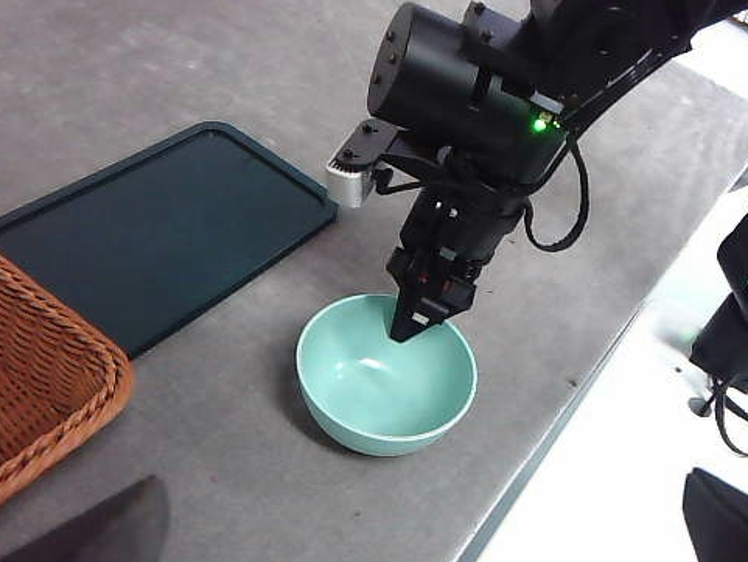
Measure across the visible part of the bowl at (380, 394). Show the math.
Physical size ≈ 12.2 cm
Opposite edges: (300, 339), (461, 415)
Size in the image = √((461 − 300)² + (415 − 339)²) = 178 px
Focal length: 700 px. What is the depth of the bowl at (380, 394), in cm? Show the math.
Depth = focal length × physical size ÷ size in the image = 700 × 12.2 ÷ 178 = 48.0 cm
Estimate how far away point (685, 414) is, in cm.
56.7
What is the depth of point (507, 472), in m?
0.496
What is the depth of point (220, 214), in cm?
59.3
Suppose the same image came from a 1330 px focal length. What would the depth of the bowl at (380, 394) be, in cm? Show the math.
Depth = focal length × physical size ÷ size in the image = 1330 × 12.2 ÷ 178 = 91.2 cm
